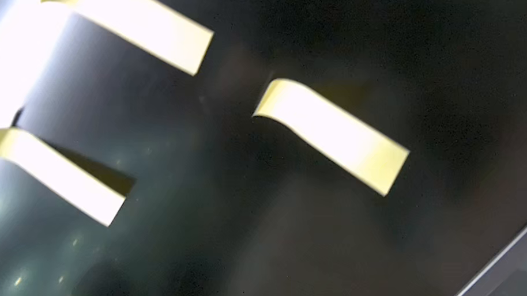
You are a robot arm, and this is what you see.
The width of the yellow note at x=358, y=148 is 0.020 m.
The estimated length of the yellow note at x=358, y=148 is 0.070 m.
Measured in 3D, the distance from the sticky note at x=8, y=143 to the yellow note at x=358, y=148 is 0.170 m.
Measured from the camera, the yellow note at x=358, y=148 is 0.165 m away.
